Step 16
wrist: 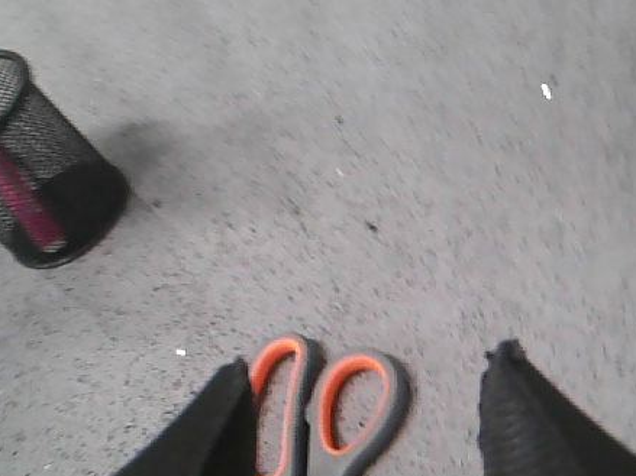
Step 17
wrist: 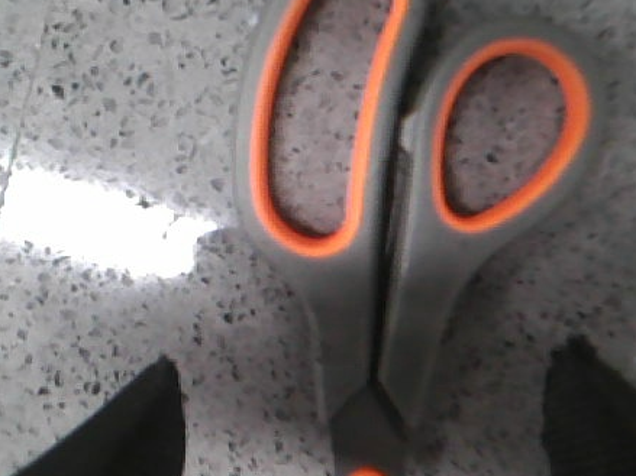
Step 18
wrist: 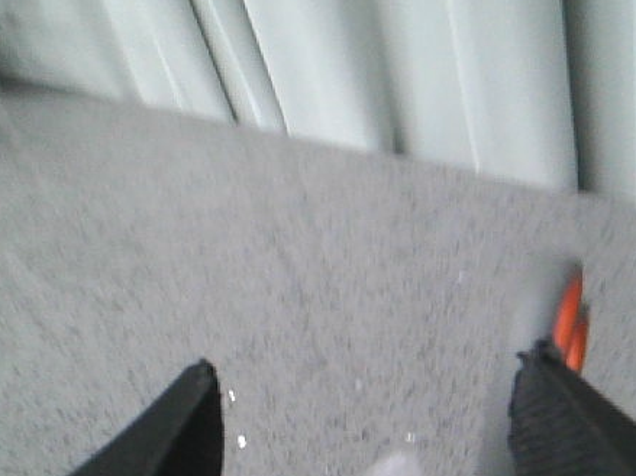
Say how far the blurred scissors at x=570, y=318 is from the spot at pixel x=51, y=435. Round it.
About 34cm apart.

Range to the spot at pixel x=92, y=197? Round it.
Approximately 65cm.

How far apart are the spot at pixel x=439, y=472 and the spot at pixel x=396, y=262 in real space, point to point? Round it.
~16cm

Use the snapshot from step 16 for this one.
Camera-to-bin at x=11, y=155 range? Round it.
Somewhere near 39cm.

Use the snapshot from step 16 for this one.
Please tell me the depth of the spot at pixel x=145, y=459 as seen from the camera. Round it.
About 9cm from the camera.

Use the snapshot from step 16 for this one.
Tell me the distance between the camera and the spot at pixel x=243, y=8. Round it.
The camera is 54cm from the spot at pixel x=243, y=8.

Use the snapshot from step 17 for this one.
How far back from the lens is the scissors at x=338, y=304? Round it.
Maybe 16cm.

